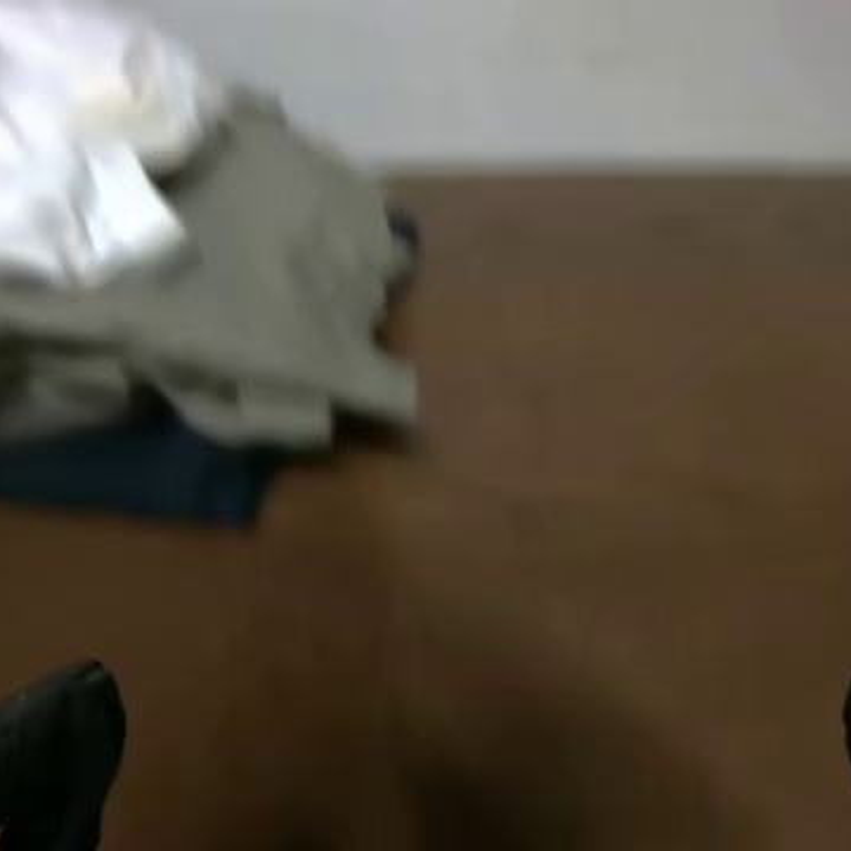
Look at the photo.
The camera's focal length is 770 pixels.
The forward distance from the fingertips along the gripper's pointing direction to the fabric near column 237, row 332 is 18.1 centimetres.
